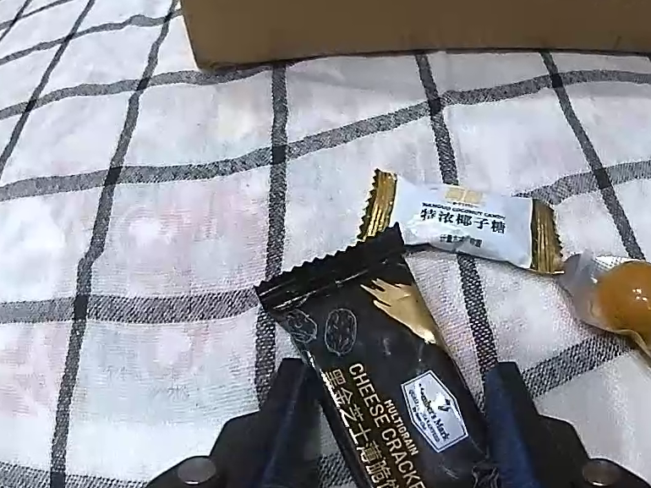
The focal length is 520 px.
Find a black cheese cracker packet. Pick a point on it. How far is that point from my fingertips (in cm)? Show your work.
Where the fingertips would meet: at (397, 379), depth ≈ 13.1 cm
Black cheese cracker packet: at (406, 422), depth ≈ 11.4 cm
Ahead = object depth - fingertip depth = 11.4 - 13.1 = -1.7 cm
Right of the fingertips ≈ 0.2 cm
Down from the fingertips ≈ 0.6 cm
Distance = √(ahead² + right² + down²) = √((-1.7)² + 0.2² + 0.6²) = 1.8 cm
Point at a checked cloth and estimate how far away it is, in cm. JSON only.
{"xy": [7, 304], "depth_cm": 13.2}
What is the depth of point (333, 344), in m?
0.12
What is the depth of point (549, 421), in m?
0.10
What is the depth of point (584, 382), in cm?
12.9
